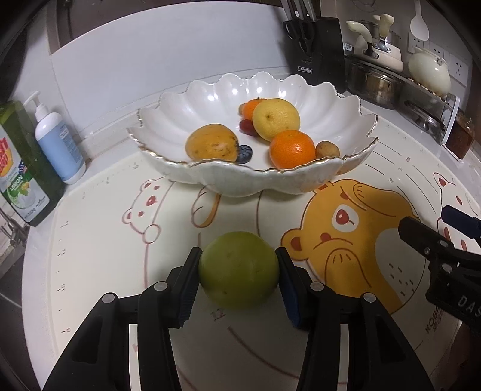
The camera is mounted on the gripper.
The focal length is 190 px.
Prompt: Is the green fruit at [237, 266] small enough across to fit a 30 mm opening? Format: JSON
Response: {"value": false}

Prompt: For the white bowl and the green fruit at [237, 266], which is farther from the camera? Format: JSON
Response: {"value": "white bowl"}

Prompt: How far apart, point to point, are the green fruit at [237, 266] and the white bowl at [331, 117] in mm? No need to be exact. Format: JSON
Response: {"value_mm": 244}

